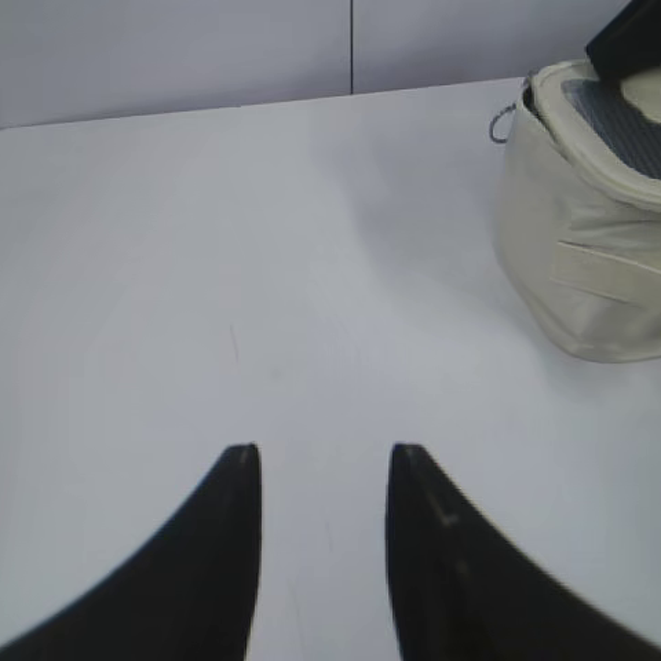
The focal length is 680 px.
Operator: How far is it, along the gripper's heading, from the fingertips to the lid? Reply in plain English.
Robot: Still 30.1 centimeters.
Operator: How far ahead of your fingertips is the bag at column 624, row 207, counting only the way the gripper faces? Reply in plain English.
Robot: Close to 26.2 centimeters.
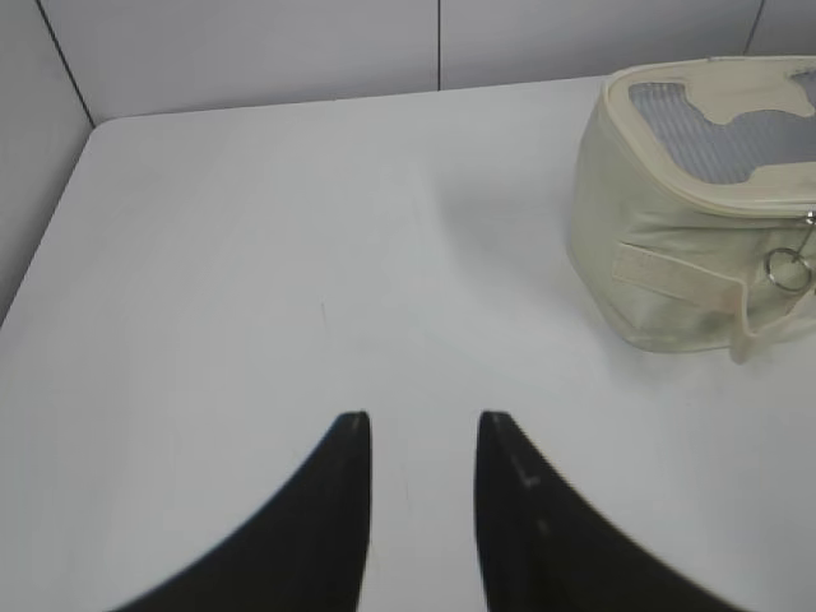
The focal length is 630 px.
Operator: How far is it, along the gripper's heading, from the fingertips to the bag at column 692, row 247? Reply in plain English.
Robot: Still 27.7 centimeters.
